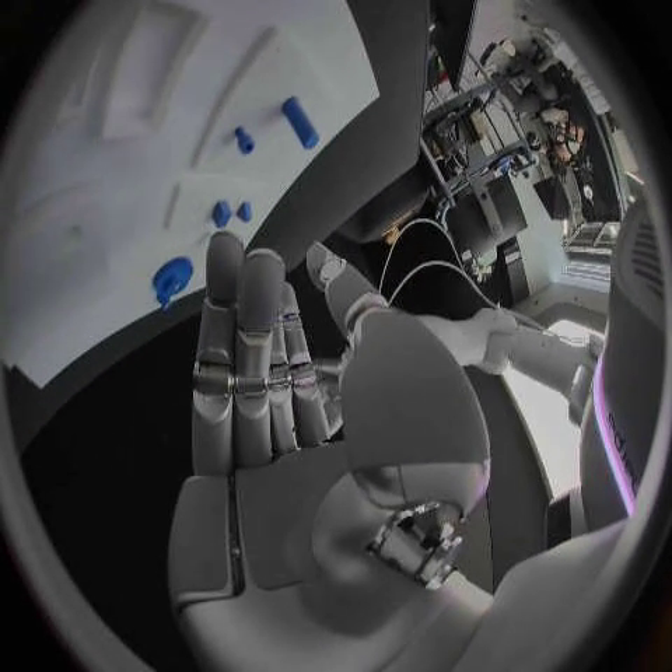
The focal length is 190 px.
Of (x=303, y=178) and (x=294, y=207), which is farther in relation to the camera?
(x=294, y=207)

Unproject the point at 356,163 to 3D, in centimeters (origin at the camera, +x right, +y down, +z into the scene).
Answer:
(5.0, -26.3, 30.0)

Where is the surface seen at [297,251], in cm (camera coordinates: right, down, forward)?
(-11.1, -22.8, 60.8)

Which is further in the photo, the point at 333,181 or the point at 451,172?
the point at 451,172

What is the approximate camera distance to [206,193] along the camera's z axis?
0.484 ft

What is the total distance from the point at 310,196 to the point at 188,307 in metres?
0.318

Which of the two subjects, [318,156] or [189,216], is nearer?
[189,216]

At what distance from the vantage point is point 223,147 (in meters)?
0.116

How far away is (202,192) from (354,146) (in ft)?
0.783

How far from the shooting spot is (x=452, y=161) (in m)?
1.185

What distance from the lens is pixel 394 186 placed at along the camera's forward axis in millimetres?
1070

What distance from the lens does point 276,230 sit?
14.46 inches

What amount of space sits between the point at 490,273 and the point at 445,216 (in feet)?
3.992

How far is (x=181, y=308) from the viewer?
0.318m

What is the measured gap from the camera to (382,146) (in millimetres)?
284

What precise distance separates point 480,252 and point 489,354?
101.0 centimetres

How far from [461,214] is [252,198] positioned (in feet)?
4.011

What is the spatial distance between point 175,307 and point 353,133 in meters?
0.394

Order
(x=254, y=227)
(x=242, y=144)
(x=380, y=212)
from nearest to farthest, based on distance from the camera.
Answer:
1. (x=242, y=144)
2. (x=254, y=227)
3. (x=380, y=212)

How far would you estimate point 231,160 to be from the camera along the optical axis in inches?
5.30

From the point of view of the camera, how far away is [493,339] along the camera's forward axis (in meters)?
0.304

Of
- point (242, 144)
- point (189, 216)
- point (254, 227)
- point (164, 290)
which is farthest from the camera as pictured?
point (254, 227)

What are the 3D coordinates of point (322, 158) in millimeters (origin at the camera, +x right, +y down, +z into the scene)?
(-11, -212, 235)
